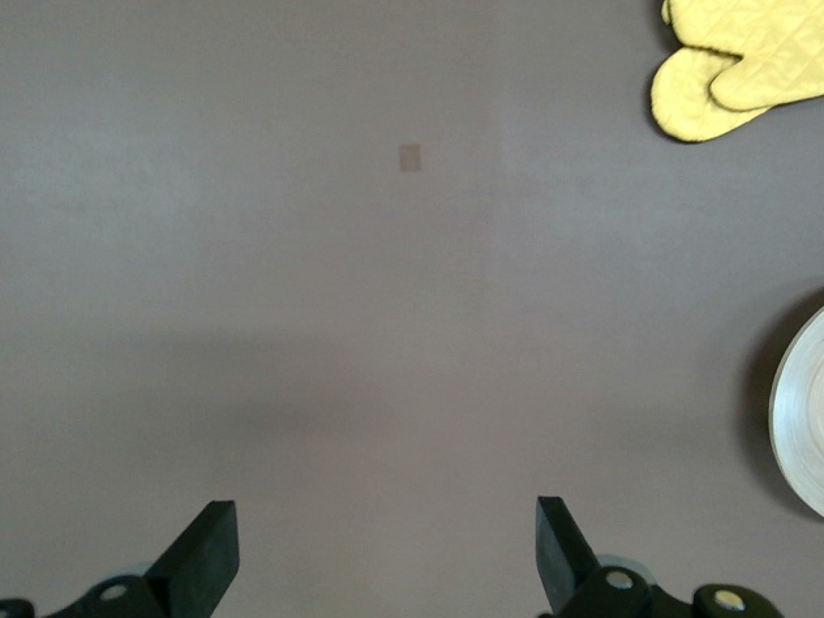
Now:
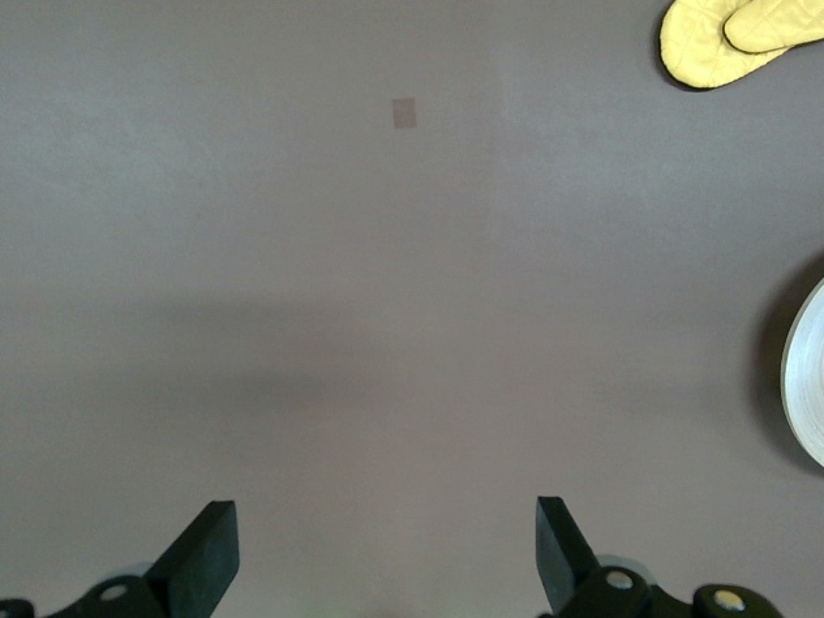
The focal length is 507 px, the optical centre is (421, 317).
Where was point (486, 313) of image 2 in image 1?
[486, 349]
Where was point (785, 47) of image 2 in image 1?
[767, 106]
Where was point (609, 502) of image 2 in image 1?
[604, 537]
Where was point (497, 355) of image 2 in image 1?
[495, 390]
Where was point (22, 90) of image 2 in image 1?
[47, 129]
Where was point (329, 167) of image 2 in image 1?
[337, 207]
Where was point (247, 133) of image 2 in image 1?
[259, 173]
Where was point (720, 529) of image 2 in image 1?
[713, 566]
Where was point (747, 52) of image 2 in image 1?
[732, 110]
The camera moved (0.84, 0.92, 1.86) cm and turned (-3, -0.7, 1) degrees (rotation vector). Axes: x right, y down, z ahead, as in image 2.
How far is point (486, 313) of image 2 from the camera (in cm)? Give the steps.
In image 1: (486, 349)
Lens distortion: small
With the camera's turn undone = (486, 349) rotated by (3, 0.7, -1) degrees = (492, 321)
Parallax in y = 321 − 313 = 8 px, too small to triangulate
Estimated depth ≈ 56.8 cm
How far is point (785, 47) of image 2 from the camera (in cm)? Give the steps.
In image 1: (767, 106)
Lens distortion: small
With the camera's turn undone = (767, 106) rotated by (3, 0.7, -1) degrees = (781, 66)
Parallax in y = 66 − 47 = 19 px
Pixels from centre = 66 − 317 = -251 px
Depth = (focal length × move down − pixels from centre × move ahead) ÷ parallax = (507 × 0.92 − (-251) × 1.86) ÷ 19 = (466.44 − (-466.86)) ÷ 19 = 933.3 ÷ 19 = 49.1 cm
